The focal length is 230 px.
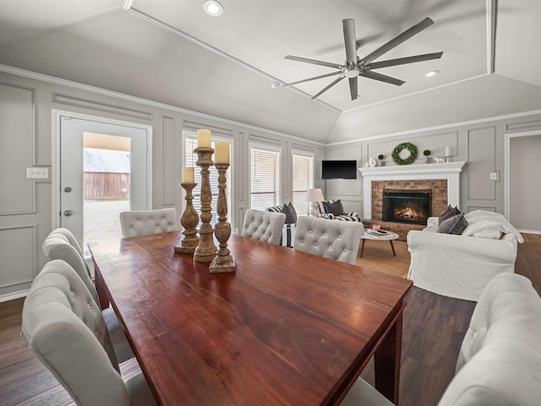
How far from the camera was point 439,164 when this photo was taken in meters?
4.84

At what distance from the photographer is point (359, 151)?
20.0ft

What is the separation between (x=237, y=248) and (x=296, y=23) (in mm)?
2410

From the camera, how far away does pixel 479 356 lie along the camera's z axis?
0.39 m

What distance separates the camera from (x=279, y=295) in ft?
3.06

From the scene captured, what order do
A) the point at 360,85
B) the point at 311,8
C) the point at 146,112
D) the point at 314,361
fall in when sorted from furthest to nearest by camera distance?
the point at 360,85, the point at 146,112, the point at 311,8, the point at 314,361

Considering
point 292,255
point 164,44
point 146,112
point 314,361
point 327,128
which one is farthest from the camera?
point 327,128

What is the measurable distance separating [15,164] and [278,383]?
3.49 meters

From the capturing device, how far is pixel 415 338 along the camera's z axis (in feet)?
5.98

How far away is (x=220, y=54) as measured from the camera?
9.78ft

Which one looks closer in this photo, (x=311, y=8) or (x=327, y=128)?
(x=311, y=8)

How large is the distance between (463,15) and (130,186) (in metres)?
4.39

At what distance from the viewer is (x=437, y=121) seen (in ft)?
15.9

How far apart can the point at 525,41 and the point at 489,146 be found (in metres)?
2.41

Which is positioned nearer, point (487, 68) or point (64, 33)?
point (64, 33)

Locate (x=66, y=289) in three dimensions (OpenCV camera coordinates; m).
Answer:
(-0.63, 0.27, 0.72)

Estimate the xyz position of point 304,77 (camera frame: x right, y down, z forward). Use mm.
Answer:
(535, -1962, 3672)

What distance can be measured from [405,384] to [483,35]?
12.1 ft

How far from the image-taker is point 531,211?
570 cm

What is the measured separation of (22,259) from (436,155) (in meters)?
6.97

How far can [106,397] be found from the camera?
1.77ft

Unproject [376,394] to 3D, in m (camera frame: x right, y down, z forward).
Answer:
(0.36, 0.65, 0.80)
